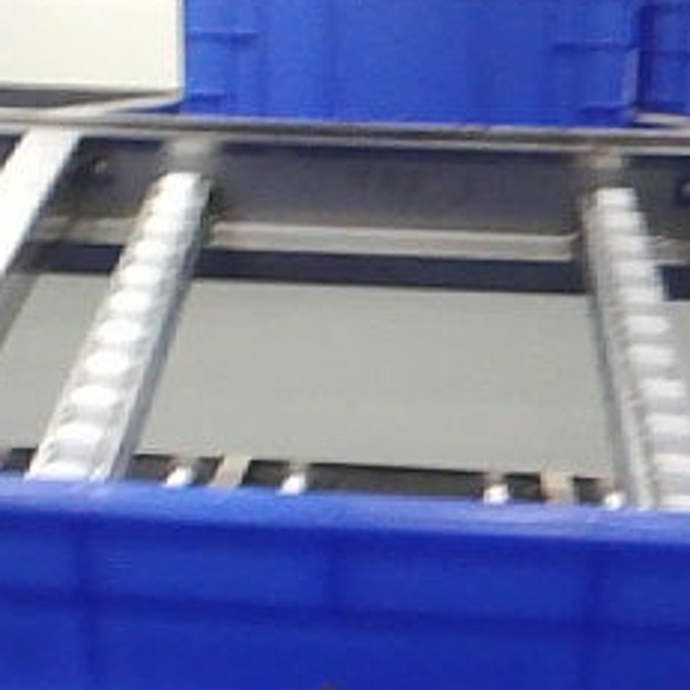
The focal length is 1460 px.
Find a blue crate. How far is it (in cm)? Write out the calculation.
Position in the image: (330, 34)
Edge pixels: (184, 30), (635, 40)
Apparent span = sqrt((635 - 184)^2 + (40 - 30)^2) = 451 px
Actual span ≈ 40.3 cm
Depth = focal length * actual span / apparent span = 1460 * 40.3 / 451 = 130.5 cm
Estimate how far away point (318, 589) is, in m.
0.39
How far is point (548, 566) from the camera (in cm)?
38.3
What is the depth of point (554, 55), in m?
1.31
